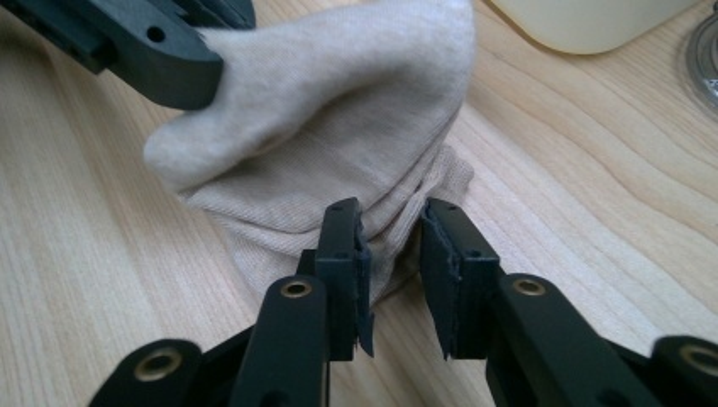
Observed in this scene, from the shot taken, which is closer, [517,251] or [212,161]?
[212,161]

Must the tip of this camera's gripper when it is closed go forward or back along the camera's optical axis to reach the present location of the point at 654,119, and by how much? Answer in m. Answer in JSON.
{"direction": "forward", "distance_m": 0.018}

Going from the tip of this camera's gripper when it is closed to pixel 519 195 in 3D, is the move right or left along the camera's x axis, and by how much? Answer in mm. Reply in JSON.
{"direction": "right", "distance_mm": 44}

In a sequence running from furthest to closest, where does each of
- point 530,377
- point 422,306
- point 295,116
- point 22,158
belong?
point 22,158 → point 422,306 → point 295,116 → point 530,377

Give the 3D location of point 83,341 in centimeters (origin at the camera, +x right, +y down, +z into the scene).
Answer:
(-8.2, 4.1, 10.9)

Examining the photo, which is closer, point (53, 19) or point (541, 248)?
point (53, 19)

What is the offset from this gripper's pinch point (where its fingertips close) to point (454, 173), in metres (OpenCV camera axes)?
(0.021, -0.016, 0.000)

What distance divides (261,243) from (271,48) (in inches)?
1.90

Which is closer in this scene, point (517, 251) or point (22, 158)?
point (517, 251)

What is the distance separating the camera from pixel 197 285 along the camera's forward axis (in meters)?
0.114

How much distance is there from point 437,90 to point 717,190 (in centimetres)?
10.6

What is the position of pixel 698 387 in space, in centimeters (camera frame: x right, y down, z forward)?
(4.1, 2.2, 4.5)

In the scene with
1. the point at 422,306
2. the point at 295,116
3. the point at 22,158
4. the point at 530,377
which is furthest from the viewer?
the point at 22,158

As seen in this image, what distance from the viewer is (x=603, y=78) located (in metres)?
0.138

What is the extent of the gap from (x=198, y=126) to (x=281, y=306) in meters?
0.046

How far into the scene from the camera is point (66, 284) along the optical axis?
0.380 feet

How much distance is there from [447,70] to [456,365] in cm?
7.7

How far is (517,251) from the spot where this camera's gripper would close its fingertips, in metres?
0.041

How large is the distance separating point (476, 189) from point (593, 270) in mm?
42

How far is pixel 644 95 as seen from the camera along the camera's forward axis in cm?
13.5

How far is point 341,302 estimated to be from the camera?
6.5cm

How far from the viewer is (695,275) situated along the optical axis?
10.8 cm

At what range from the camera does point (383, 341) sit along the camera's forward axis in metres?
0.105

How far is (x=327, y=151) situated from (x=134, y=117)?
0.093 m

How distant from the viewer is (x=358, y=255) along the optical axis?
72 millimetres

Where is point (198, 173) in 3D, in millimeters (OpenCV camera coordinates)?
(-38, -7, 88)

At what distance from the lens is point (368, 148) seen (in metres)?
0.092
